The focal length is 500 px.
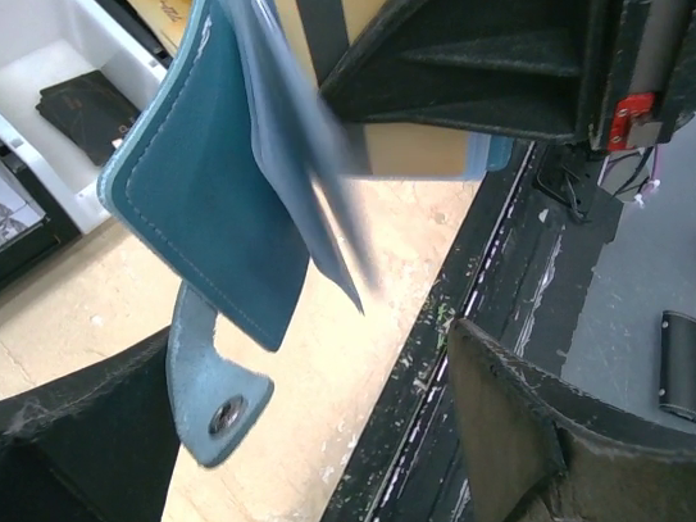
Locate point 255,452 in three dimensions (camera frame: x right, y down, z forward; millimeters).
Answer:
(-71, 147, 387)

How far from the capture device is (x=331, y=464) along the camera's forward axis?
1.313 feet

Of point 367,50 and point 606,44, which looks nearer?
point 606,44

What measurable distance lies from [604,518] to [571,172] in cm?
56.0

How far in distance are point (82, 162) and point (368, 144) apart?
330 mm

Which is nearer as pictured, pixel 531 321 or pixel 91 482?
pixel 91 482

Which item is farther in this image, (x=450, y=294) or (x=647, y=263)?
(x=647, y=263)

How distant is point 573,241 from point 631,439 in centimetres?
51.4

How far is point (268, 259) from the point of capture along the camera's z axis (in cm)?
14.8

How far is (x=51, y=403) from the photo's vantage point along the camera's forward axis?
0.268 feet

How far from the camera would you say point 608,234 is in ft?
1.804

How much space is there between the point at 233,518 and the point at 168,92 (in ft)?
1.153

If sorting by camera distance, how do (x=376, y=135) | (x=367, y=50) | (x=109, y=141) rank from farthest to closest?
1. (x=109, y=141)
2. (x=376, y=135)
3. (x=367, y=50)

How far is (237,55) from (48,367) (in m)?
0.332

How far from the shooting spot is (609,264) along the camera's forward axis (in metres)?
0.537

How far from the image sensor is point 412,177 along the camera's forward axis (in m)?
0.191

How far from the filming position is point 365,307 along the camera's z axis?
448 millimetres

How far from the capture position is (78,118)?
1.366 feet

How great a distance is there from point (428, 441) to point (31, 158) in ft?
1.210

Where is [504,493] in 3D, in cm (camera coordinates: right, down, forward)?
(3.0, 4.5, 9.7)

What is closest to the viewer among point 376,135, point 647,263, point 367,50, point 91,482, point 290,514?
point 91,482

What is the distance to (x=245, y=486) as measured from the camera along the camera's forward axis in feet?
1.239

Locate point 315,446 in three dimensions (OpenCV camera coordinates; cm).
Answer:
(-2.5, 14.8, 40.1)
